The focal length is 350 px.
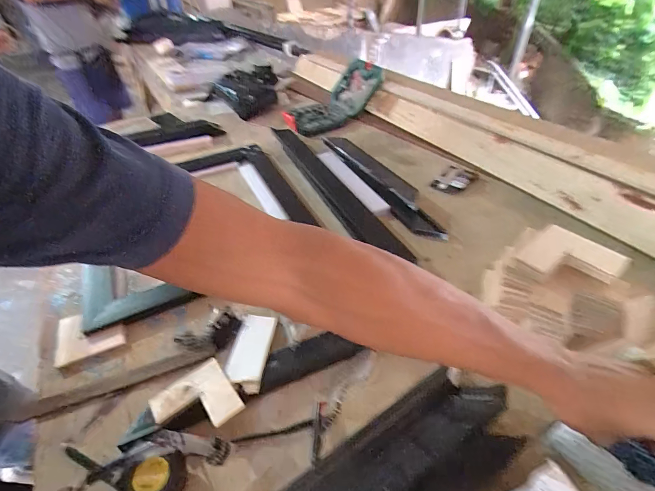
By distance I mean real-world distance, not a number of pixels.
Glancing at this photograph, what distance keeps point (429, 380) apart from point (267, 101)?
0.940 metres

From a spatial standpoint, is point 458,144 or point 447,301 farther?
point 458,144

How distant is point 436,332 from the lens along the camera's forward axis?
25.9cm

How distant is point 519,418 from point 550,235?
0.757ft

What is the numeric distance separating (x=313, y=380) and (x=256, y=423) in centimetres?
8.7

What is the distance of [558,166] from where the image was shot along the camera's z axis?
25.58 inches

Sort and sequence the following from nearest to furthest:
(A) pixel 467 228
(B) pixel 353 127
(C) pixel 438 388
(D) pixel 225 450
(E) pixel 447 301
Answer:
(E) pixel 447 301, (D) pixel 225 450, (C) pixel 438 388, (A) pixel 467 228, (B) pixel 353 127

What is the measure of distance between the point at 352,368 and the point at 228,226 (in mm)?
312

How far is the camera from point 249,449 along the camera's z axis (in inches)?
16.17

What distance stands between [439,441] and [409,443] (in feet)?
0.100

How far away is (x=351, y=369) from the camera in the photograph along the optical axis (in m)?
0.465

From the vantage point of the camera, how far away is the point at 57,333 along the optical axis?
53.6cm

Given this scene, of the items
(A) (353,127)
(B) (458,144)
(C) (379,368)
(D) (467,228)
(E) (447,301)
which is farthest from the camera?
(A) (353,127)

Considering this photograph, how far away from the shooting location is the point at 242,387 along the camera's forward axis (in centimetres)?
44.6

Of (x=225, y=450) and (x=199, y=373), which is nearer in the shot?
(x=225, y=450)

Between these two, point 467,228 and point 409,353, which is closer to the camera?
point 409,353

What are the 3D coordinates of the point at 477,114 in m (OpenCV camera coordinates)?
(0.340, -0.297, 0.794)

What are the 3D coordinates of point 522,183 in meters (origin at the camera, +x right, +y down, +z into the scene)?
(0.399, -0.126, 0.718)

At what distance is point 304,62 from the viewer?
1.325 m

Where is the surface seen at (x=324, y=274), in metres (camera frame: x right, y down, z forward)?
(-0.002, 0.020, 0.236)

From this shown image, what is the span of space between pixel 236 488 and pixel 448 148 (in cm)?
78.9

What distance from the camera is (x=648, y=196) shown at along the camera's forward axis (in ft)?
1.832

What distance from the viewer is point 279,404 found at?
0.447m
